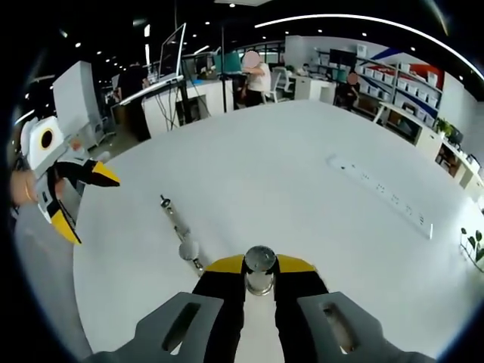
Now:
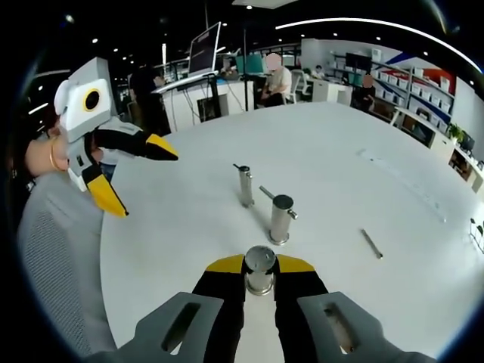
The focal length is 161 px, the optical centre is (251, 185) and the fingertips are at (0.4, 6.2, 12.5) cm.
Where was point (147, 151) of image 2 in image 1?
[95, 179]
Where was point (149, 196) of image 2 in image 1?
[118, 213]
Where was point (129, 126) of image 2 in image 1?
[80, 156]
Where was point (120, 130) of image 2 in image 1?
[73, 161]
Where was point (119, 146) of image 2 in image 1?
[74, 176]
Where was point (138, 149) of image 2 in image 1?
[88, 178]
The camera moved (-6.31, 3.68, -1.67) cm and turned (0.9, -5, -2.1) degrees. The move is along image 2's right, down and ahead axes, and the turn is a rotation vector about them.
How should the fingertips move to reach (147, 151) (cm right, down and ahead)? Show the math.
Same point in image 1: (95, 179)
Lens distortion: too large to triangulate
Estimated depth: about 16.6 cm
Right of the camera: about -12.8 cm
Down from the camera: about -4.2 cm
From the fingertips = (right, down, depth) - fingertips = (-12.8, -4.2, 16.6) - (0.4, 6.2, 12.5) = (-13.2, -10.4, 4.1) cm
If I closed now, would that point be between the fingertips? no
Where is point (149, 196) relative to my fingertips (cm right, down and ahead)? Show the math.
Same point in image 1: (118, 213)
Lens distortion: too large to triangulate
Estimated depth: about 25.2 cm
Right of the camera: about -18.7 cm
Down from the camera: about 2.0 cm
From the fingertips = (right, down, depth) - fingertips = (-18.7, 2.0, 25.2) - (0.4, 6.2, 12.5) = (-19.1, -4.2, 12.7) cm
If I closed now, would that point be between the fingertips? no
